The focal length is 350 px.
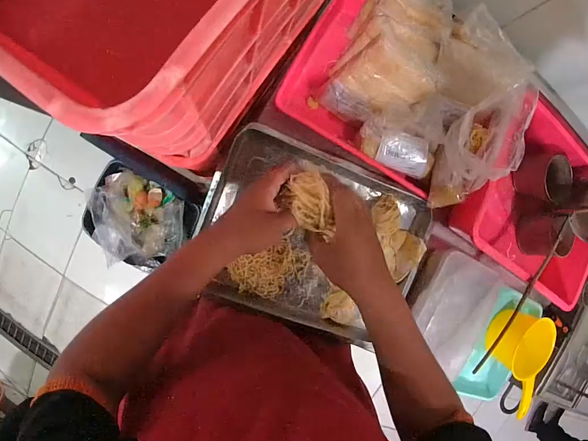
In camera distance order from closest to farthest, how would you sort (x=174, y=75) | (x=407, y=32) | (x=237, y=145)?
(x=174, y=75) → (x=407, y=32) → (x=237, y=145)

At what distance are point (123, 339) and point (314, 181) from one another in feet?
0.940

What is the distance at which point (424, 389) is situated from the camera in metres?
0.370

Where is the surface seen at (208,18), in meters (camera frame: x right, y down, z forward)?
(-0.050, -0.121, 0.180)

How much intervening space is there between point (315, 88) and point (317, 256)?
1.088ft

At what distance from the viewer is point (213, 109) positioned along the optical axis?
389mm

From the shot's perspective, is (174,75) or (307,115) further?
(307,115)

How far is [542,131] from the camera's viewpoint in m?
0.565

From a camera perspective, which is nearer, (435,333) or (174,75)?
(174,75)

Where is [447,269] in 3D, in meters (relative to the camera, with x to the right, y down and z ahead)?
(0.270, 0.087, 0.570)

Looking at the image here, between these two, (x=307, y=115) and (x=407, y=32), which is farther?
(x=307, y=115)

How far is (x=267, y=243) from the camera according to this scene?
423mm

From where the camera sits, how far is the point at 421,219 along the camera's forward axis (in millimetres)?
618

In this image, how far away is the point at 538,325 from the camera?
562 millimetres

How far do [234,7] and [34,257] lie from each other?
162.6 cm

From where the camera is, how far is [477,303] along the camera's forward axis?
0.589 m

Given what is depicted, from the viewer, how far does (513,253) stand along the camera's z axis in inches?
26.38

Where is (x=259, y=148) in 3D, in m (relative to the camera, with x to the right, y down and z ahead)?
(-0.058, -0.120, 0.578)

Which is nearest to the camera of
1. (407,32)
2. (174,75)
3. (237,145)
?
(174,75)

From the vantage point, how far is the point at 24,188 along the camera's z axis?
1.256 m

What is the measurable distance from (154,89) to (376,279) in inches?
12.24

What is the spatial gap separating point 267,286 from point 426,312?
0.286 meters

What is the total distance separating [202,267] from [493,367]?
29.61 inches
